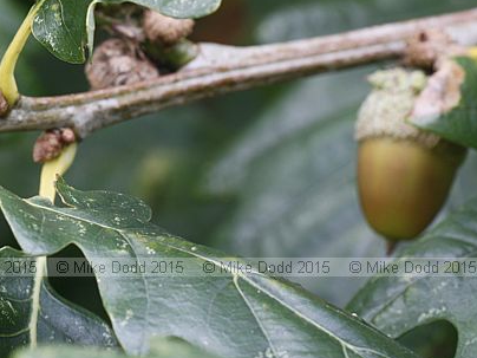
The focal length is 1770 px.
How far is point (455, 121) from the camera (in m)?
0.275
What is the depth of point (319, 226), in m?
0.364
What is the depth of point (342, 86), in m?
0.387
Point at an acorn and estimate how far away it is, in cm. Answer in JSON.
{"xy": [405, 153], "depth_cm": 28.5}
